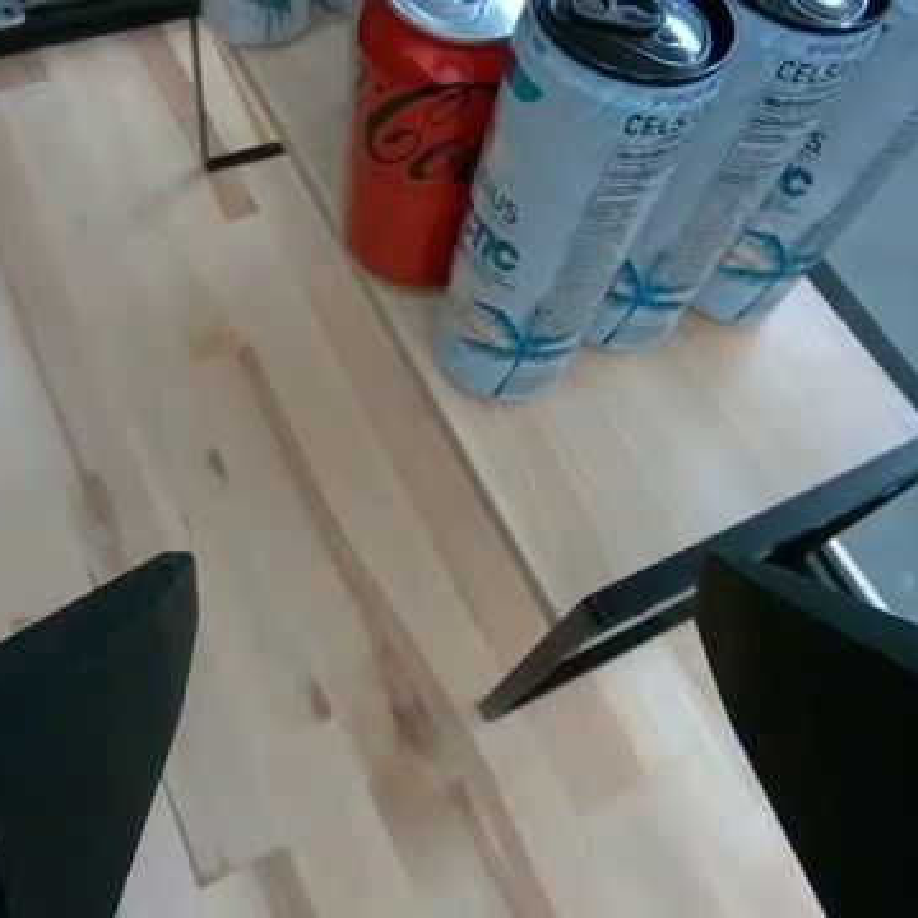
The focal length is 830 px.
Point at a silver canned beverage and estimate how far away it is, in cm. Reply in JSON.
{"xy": [615, 59], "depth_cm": 20.4}
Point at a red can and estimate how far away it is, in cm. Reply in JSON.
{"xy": [434, 52], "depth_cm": 25.5}
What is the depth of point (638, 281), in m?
0.306
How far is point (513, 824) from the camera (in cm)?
40.1
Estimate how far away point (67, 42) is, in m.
0.610
